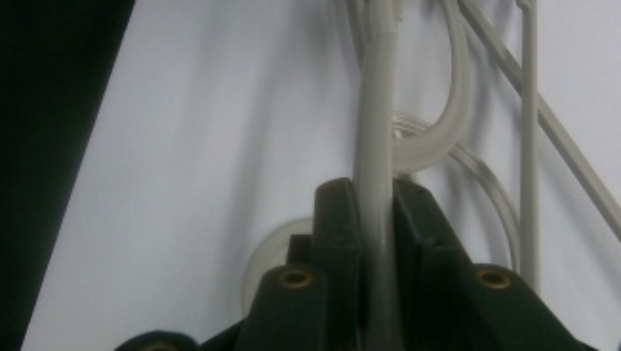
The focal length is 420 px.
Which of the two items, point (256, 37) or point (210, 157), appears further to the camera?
point (256, 37)

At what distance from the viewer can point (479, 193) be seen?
8.35 inches

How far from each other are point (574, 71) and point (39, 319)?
0.310 metres

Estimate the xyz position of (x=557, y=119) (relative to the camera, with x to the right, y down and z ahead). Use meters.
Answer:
(0.146, -0.033, 0.237)

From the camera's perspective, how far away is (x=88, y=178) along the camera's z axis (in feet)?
0.577

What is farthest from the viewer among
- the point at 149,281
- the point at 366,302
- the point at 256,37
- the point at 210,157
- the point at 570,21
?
the point at 570,21

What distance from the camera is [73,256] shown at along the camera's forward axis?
0.165 m

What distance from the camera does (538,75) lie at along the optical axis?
0.812 feet

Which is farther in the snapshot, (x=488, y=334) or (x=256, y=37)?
(x=256, y=37)

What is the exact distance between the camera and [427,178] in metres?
0.209

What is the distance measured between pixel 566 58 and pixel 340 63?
0.154 m

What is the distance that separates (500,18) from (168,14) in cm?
19.6

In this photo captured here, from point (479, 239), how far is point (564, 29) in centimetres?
16.5

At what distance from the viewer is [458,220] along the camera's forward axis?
20.4cm

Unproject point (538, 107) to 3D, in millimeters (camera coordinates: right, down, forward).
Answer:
(134, -40, 237)

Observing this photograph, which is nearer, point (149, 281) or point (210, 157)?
point (149, 281)

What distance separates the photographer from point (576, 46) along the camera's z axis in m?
0.263

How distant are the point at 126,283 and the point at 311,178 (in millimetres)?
89

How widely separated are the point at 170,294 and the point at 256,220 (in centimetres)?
4.6

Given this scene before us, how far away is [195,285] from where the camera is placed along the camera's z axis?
0.170m

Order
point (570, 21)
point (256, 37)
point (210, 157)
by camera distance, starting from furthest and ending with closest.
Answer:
point (570, 21) → point (256, 37) → point (210, 157)

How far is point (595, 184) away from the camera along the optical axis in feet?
0.750

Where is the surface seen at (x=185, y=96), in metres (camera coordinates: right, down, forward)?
(-0.058, -0.037, 0.197)
